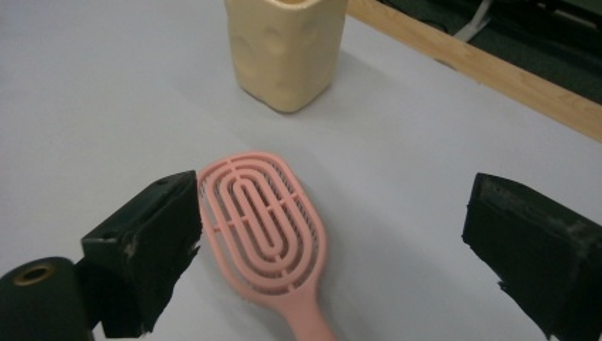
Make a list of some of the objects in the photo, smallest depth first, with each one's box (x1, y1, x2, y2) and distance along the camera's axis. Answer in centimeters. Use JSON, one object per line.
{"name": "pink hair brush", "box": [197, 152, 335, 341], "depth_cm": 20.3}
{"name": "beige ceramic cup", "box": [224, 0, 348, 112], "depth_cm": 23.9}

